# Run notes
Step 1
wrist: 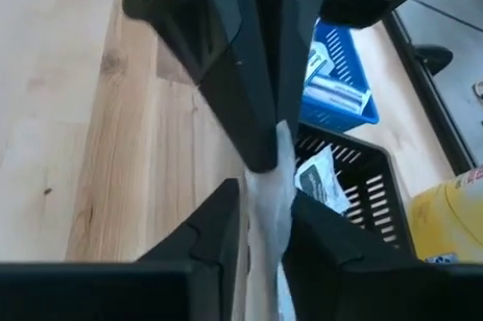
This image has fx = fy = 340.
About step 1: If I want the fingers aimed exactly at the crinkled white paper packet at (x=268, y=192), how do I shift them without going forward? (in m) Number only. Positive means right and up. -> (0.000, 0.012)
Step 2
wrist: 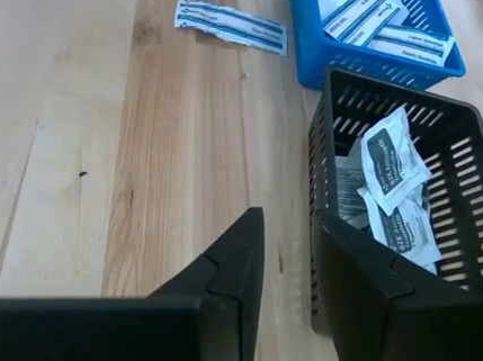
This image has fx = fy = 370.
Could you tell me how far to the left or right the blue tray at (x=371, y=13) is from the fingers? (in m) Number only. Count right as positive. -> 0.076
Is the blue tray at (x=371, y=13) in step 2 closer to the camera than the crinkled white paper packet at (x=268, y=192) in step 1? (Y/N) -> N
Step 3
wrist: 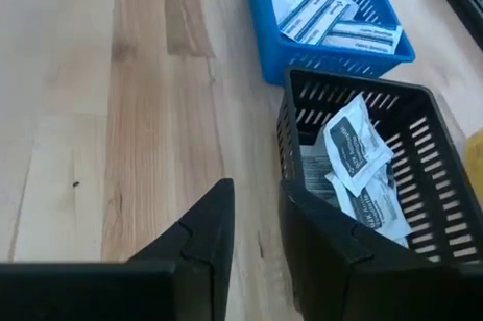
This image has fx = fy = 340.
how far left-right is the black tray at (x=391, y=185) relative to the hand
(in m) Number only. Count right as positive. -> 0.103
